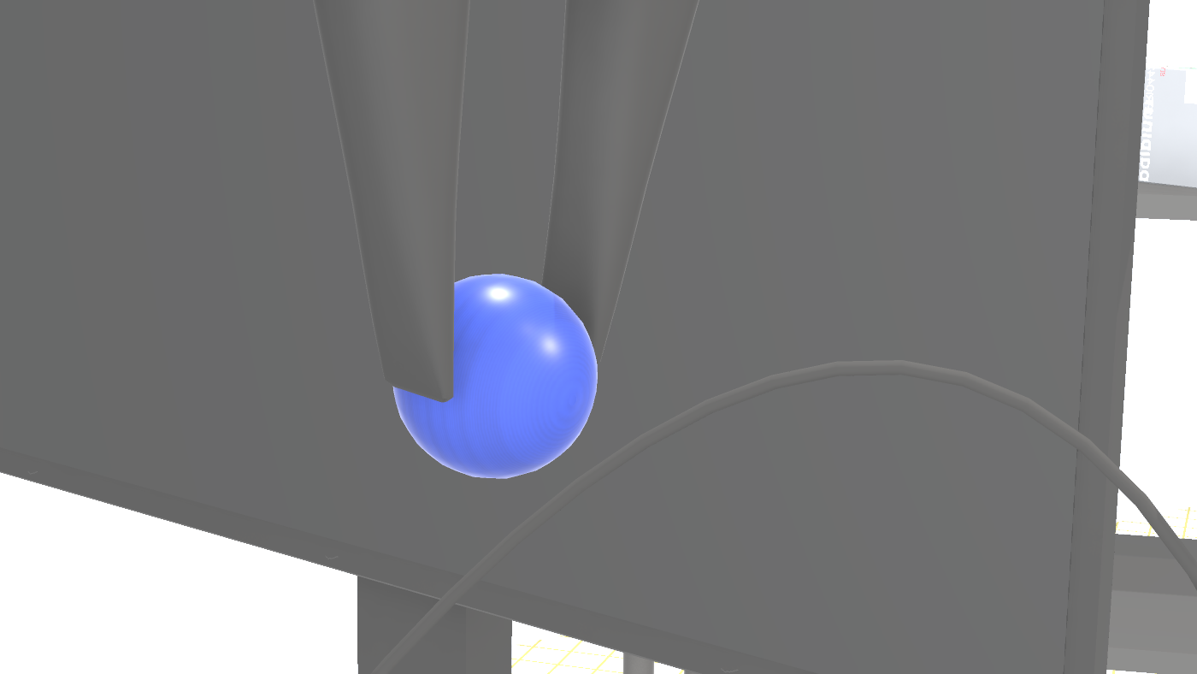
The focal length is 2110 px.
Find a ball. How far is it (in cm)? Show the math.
Location: (507, 381)
Opposite edges: (452, 468), (555, 294)
Span in pixels = √((555 - 452)² + (468 - 294)²) = 202 px
True span ≈ 3.8 cm
Distance = focal length · true span / span in pixels = 2110 · 3.8 / 202 = 39.7 cm
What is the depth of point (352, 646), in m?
2.856
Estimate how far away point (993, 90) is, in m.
0.579
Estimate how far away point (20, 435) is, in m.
0.891
